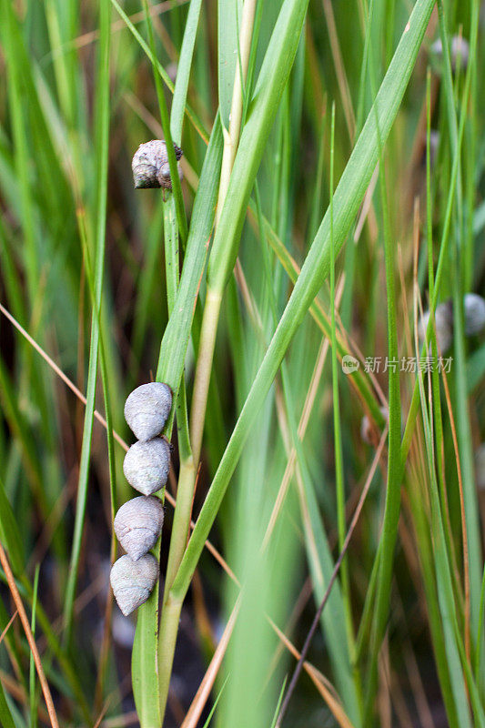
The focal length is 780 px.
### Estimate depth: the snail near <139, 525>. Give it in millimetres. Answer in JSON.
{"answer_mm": 249}

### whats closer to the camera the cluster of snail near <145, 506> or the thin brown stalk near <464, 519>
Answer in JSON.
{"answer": "cluster of snail"}

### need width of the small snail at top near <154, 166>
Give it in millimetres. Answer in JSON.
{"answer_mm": 17}

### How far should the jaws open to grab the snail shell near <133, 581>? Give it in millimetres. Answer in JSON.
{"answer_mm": 14}

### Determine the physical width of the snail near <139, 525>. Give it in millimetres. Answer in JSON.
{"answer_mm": 15}

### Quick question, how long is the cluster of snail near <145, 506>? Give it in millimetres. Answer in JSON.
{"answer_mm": 76}

